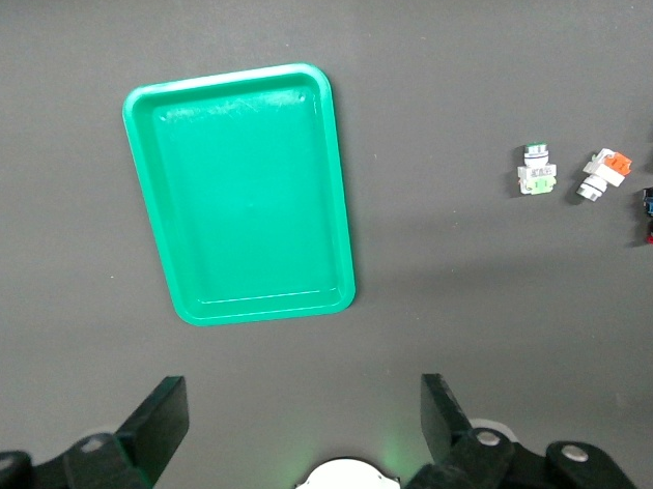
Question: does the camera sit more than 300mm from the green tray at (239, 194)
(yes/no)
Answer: Yes.

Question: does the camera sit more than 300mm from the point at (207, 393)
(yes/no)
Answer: Yes.

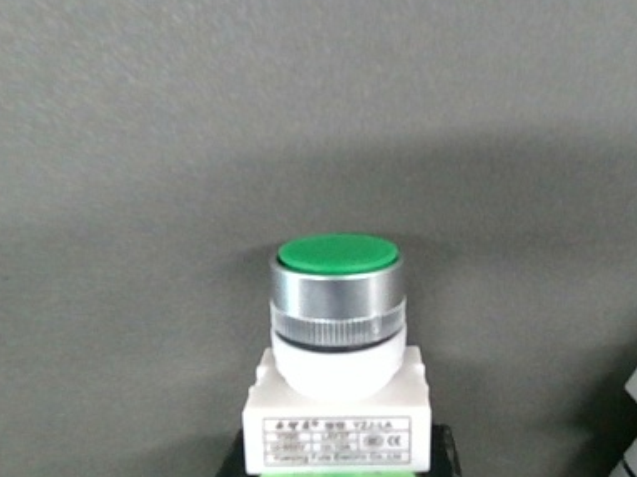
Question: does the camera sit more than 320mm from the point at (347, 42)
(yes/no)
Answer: No.

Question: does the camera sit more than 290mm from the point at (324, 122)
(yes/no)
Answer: No.

